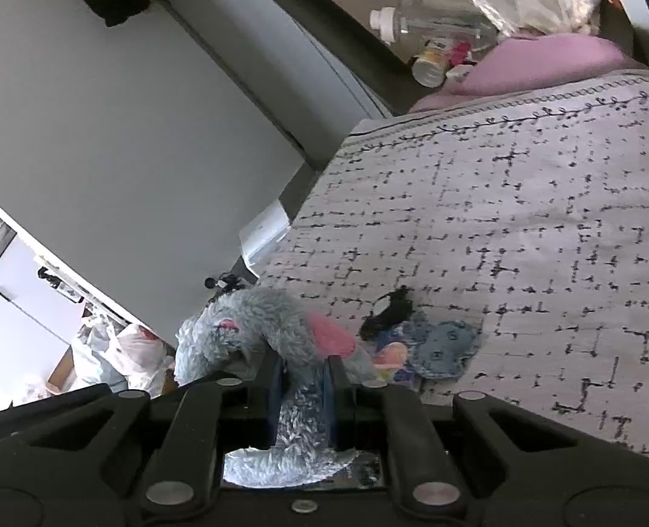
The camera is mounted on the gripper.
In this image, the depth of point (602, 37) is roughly 0.53m.
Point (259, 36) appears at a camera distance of 1.35m.
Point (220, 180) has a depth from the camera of 1.60m.
